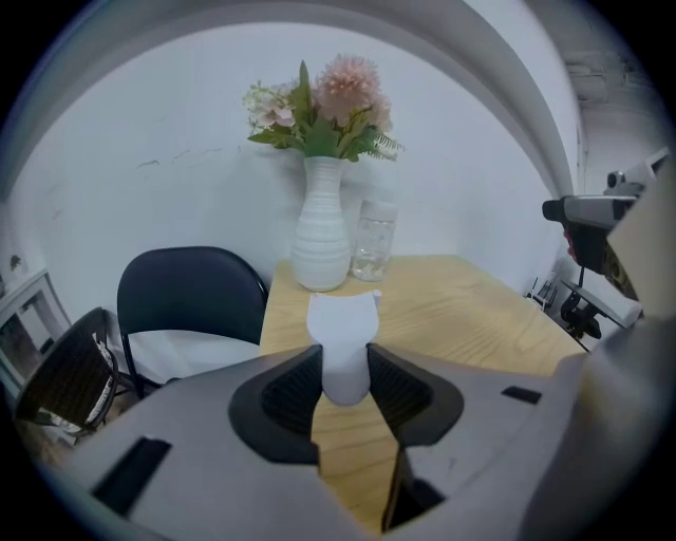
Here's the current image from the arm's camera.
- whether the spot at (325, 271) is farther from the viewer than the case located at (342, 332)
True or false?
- True.
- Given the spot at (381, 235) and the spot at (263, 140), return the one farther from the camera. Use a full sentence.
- Of the spot at (381, 235) and the spot at (263, 140), the more distant from the viewpoint is the spot at (381, 235).
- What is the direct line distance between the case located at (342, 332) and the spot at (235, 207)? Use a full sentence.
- distance from the case located at (342, 332) to the spot at (235, 207) is roughly 325 millimeters
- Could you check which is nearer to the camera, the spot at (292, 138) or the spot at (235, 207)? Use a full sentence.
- The nearer to the camera, of the spot at (292, 138) and the spot at (235, 207), is the spot at (292, 138).
